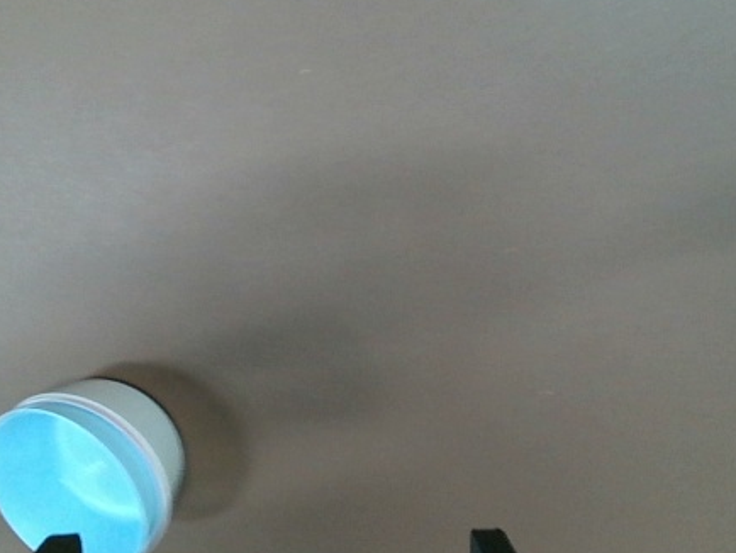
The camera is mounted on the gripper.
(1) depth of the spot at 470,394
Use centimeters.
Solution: Roughly 36.7 cm.
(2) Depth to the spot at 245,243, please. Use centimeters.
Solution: The spot at 245,243 sits about 36.8 cm away.
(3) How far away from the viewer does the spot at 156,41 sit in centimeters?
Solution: Somewhere near 34.4 cm.
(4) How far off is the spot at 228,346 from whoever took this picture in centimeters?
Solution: It's about 38.9 cm away.
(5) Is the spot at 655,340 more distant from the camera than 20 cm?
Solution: yes
